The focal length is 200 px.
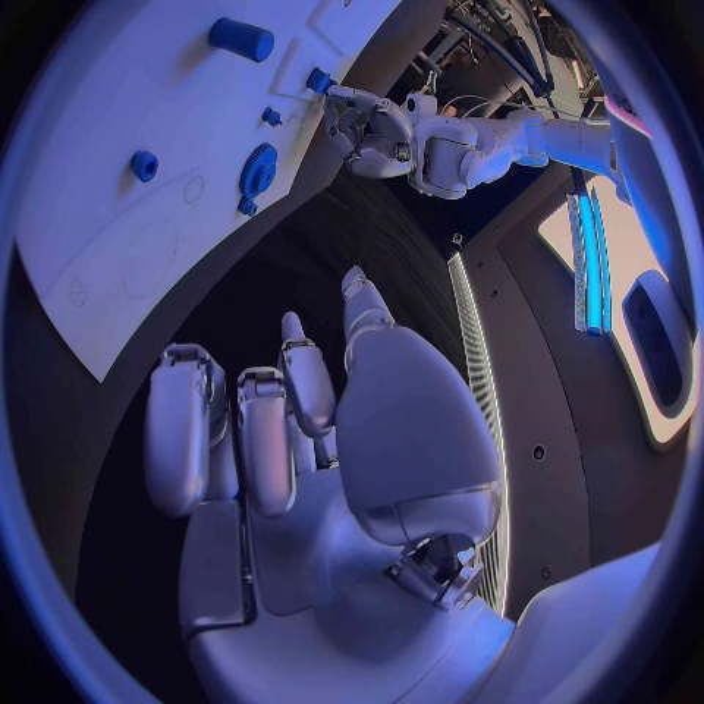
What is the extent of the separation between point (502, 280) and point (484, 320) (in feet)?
1.571

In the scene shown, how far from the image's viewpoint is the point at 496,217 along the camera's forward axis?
7.515 ft

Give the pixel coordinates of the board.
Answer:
(88, 280)

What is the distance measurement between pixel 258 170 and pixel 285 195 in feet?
0.585

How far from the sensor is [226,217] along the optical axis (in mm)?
202

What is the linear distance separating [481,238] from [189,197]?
3425 mm

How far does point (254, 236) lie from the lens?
35.1 cm

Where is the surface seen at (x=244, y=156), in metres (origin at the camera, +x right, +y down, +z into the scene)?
(-0.111, -0.170, 0.157)

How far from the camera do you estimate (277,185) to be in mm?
281

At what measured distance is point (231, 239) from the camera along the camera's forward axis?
0.269m

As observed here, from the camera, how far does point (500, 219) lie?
2.187 meters

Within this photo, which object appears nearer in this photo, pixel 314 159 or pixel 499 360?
pixel 314 159

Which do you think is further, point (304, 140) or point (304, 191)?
point (304, 191)

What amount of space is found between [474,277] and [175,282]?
2.862 meters

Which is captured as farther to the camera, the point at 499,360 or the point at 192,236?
the point at 499,360

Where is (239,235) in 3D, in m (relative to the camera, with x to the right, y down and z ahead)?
(-0.184, -0.161, 0.289)

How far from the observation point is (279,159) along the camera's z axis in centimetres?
22.7

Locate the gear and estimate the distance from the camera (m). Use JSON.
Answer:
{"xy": [258, 172], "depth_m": 0.184}

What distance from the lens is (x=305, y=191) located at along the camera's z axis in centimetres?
47.5
